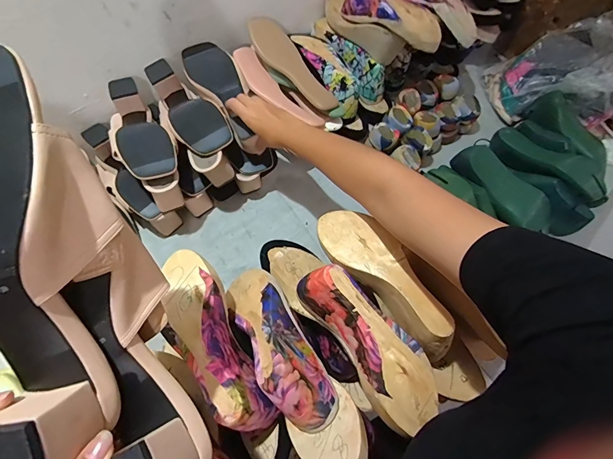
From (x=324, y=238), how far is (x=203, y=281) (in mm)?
164

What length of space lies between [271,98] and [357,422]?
22.46 inches

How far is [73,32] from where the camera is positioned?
553 millimetres

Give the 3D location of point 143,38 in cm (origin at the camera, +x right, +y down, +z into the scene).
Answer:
(-29.1, -34.2, 61.7)

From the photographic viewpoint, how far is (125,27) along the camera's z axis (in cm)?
58.8

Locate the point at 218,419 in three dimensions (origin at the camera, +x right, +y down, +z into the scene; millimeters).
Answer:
(-87, 188, 342)

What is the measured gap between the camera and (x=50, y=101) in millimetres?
612

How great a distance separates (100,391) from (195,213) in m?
0.502

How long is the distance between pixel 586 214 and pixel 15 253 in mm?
822

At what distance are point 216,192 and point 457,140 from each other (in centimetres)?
56.6

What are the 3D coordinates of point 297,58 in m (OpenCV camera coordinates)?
(-0.019, -0.356, 0.718)

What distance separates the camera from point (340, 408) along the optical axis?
0.380 meters

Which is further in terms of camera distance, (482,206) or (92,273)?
(482,206)

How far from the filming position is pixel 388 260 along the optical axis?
1.423ft

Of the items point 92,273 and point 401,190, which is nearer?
point 92,273

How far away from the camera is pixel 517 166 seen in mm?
701

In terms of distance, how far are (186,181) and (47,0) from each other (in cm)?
32.0

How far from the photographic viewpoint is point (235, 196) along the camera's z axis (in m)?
0.721

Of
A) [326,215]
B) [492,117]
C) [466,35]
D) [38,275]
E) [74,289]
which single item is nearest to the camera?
[38,275]

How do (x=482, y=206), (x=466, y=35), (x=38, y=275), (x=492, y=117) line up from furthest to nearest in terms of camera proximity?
1. (x=492, y=117)
2. (x=466, y=35)
3. (x=482, y=206)
4. (x=38, y=275)

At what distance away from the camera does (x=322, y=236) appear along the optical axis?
46.7cm

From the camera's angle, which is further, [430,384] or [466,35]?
[466,35]

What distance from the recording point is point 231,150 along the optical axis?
65.0 centimetres
